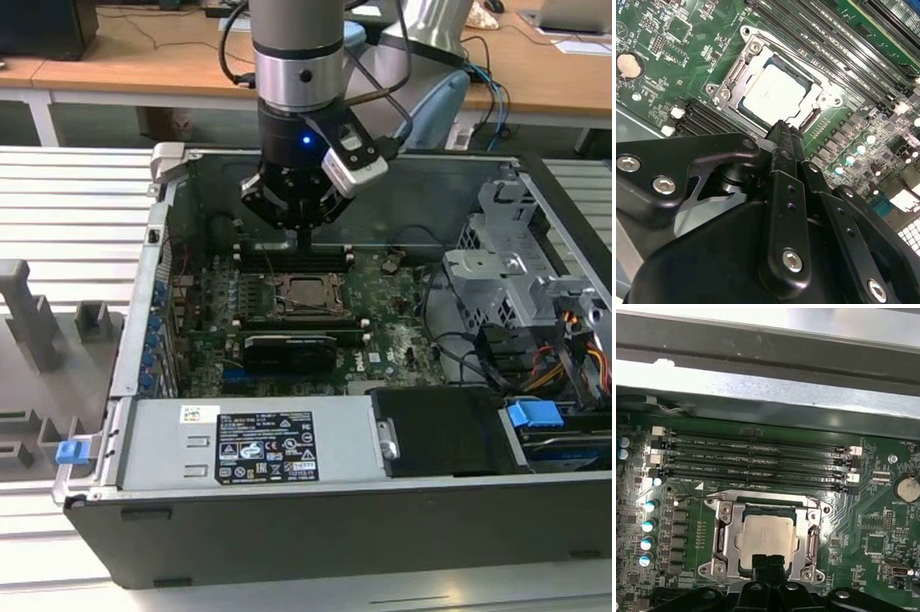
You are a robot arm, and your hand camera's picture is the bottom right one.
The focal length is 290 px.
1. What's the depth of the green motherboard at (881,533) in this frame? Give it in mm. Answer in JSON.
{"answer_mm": 248}
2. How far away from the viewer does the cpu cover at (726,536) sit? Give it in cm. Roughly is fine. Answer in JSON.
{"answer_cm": 22}
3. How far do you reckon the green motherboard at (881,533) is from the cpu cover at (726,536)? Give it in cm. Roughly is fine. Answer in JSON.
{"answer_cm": 13}
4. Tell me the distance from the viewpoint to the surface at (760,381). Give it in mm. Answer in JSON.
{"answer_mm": 79}
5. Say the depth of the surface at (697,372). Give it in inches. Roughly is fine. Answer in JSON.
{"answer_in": 3}
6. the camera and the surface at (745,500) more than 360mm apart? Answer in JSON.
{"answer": false}
